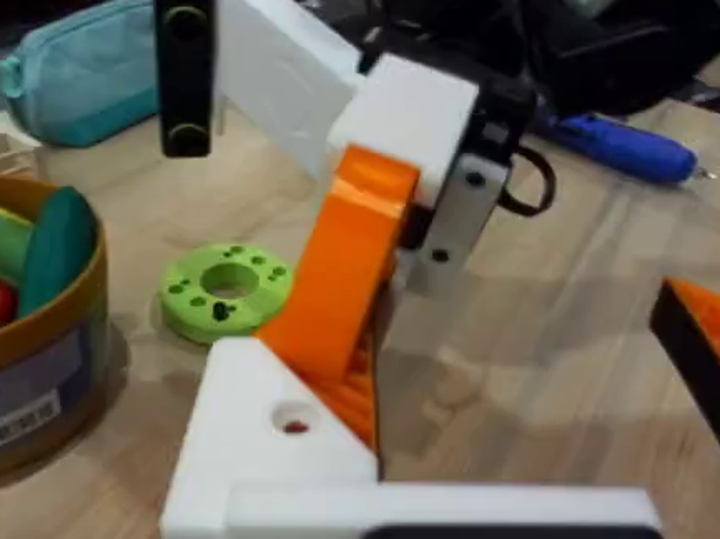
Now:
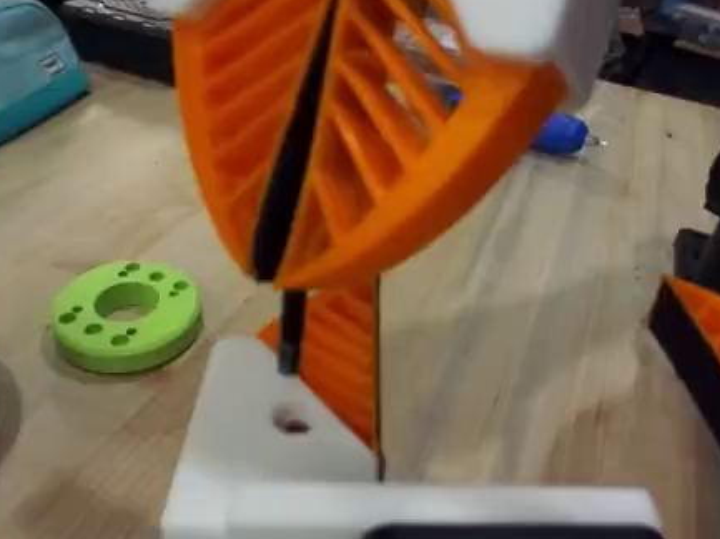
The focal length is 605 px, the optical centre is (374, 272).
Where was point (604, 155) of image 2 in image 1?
[711, 189]
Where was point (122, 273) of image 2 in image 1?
[227, 254]
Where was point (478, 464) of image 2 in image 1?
[549, 481]
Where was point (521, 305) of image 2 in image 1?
[608, 330]
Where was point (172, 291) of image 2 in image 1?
[270, 276]
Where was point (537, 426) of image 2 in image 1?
[614, 453]
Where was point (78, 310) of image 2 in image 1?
[186, 283]
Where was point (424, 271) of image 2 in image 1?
[512, 286]
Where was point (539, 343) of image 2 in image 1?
[624, 371]
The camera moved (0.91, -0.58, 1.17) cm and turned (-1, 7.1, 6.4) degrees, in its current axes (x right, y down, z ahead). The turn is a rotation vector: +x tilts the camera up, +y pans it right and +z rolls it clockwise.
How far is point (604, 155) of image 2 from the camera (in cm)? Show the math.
Match in image 1: (711, 189)
Lens distortion: small
Without the rotation = (711, 189) rotated by (1, -7.1, -6.4) degrees = (609, 152)
Parallax in x = 609 - 604 = 5 px, too small to triangulate
Depth by eye ~ 67.0 cm
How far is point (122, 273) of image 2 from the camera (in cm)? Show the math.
Match in image 1: (227, 254)
Lens distortion: small
Without the rotation = (227, 254) rotated by (1, -7.1, -6.4) degrees = (143, 264)
Parallax in x = 143 - 122 = 21 px
Pixels from centre = 143 - 374 = -231 px
Depth = (focal length * move right - pixels from centre * move ahead) / parallax = (605 * 0.91 - (-231) * 1.17) / 21 = (550.55 - (-270.27)) / 21 = 820.82 / 21 = 39.1 cm
